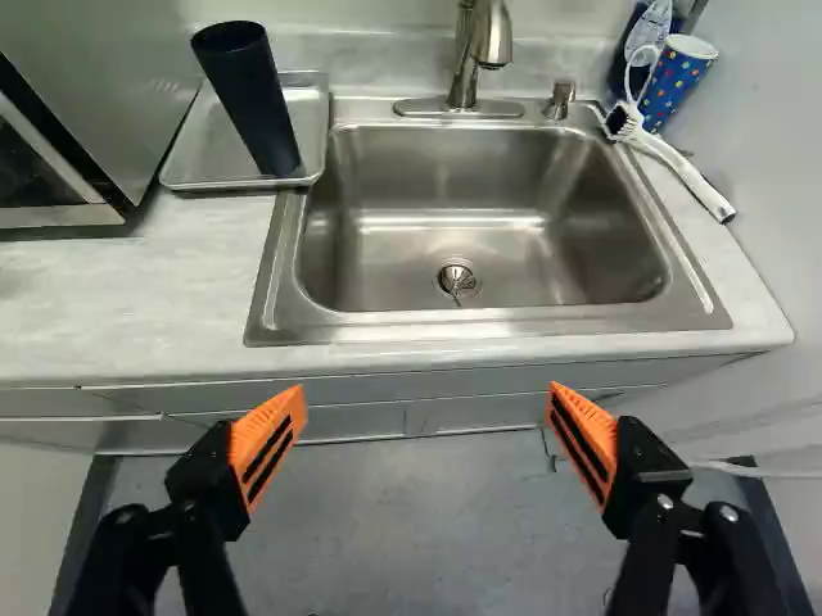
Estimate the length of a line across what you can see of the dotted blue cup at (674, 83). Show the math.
Actual size: about 7.2 cm
Opposite edges: (654, 70), (688, 93)
Size in pixels = sqrt((688 - 654)^2 + (93 - 70)^2) = 41 px
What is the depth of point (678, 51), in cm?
48.1
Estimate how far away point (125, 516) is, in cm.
9.9
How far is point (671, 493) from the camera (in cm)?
10.9
